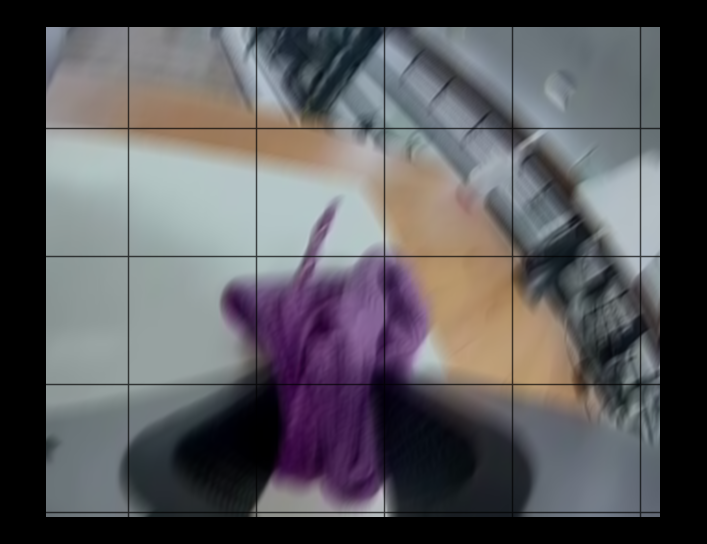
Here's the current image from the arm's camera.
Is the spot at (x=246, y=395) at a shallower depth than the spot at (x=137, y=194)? yep
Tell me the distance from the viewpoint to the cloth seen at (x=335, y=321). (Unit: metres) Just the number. 0.10
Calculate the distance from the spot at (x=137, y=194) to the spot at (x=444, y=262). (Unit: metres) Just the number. 0.37
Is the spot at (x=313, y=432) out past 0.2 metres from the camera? nope
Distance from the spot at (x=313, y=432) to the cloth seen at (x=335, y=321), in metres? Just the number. 0.04
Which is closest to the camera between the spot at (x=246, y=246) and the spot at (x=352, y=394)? spot at (x=352, y=394)
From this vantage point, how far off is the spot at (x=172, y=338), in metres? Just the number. 0.10
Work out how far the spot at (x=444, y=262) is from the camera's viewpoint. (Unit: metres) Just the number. 0.39
